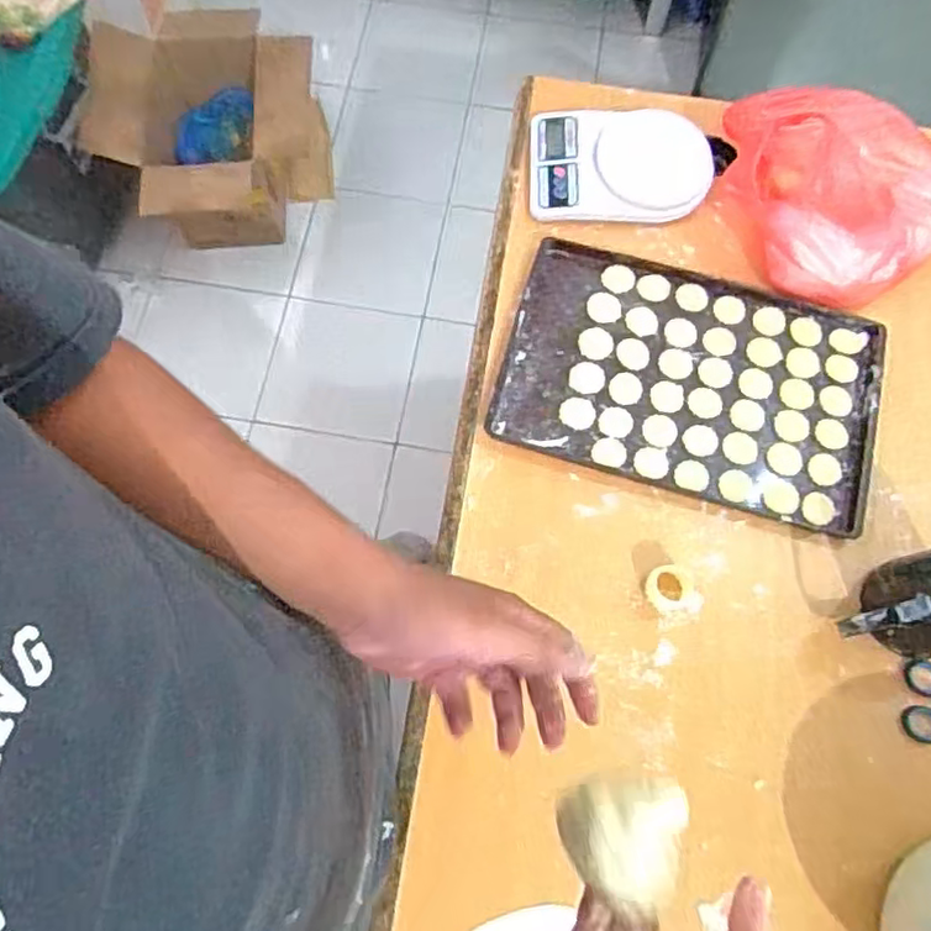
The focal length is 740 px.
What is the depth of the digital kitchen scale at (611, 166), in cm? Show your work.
Edge pixels: (529, 166), (715, 166)
Actual span ≈ 20.9 cm
Span in pixels = 715 − 529 = 186 px
Distance from the camera = focal length × actual span / span in pixels = 740 × 20.9 / 186 = 83.2 cm
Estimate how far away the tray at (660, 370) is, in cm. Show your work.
Edge pixels: (509, 335), (875, 436)
Actual span ≈ 39.2 cm
Span in pixels = √((875 − 509)² + (436 − 335)²) = 380 px
Distance from the camera = focal length × actual span / span in pixels = 740 × 39.2 / 380 = 76.3 cm
